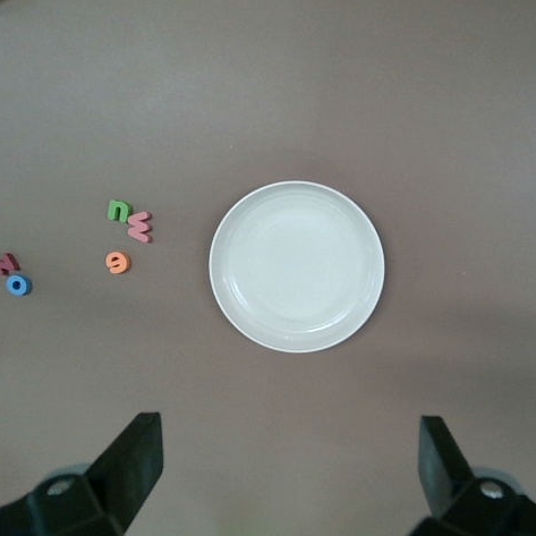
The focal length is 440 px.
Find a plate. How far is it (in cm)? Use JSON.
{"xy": [296, 253], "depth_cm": 51.4}
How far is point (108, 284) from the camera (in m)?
0.538
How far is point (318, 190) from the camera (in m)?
0.487
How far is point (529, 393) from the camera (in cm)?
53.9
